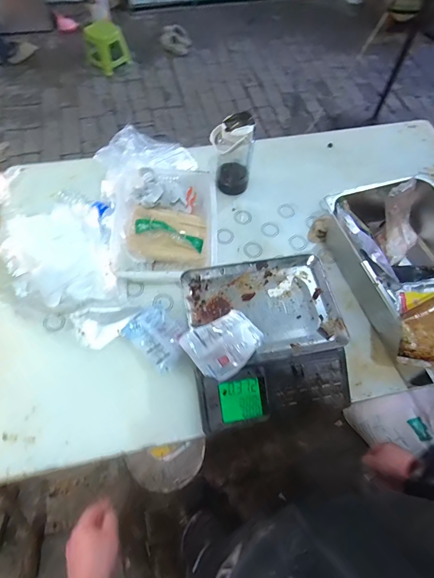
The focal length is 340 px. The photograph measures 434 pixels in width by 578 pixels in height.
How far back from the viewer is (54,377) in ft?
2.555

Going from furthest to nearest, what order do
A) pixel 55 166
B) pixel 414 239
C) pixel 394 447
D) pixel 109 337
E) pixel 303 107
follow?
pixel 303 107 > pixel 55 166 > pixel 414 239 > pixel 109 337 > pixel 394 447

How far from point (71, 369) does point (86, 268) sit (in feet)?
0.824

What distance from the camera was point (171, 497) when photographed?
4.193ft

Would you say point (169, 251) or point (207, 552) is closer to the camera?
point (207, 552)

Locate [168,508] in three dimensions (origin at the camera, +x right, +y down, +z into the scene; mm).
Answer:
(-177, 808, 1256)

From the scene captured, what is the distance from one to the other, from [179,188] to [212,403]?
0.597 m

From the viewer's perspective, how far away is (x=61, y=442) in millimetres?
727

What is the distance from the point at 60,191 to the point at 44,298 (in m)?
0.356

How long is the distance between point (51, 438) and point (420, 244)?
1.067 meters

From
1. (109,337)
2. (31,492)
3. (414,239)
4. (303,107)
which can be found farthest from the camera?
(303,107)

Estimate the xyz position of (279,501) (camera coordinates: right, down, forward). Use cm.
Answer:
(24.5, 82.6, 132.7)

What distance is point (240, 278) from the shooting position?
799 mm

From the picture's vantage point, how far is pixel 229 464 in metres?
1.423

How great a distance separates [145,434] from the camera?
2.442 feet

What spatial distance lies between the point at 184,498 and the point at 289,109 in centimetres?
258.7

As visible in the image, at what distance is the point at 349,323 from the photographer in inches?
33.99

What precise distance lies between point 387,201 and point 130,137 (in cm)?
75.8

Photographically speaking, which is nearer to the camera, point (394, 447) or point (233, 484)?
point (394, 447)

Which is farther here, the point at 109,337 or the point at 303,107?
the point at 303,107

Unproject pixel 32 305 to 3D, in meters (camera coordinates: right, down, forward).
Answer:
(-0.456, 0.040, 0.846)

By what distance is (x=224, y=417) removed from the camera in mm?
714

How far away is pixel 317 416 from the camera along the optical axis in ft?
4.839
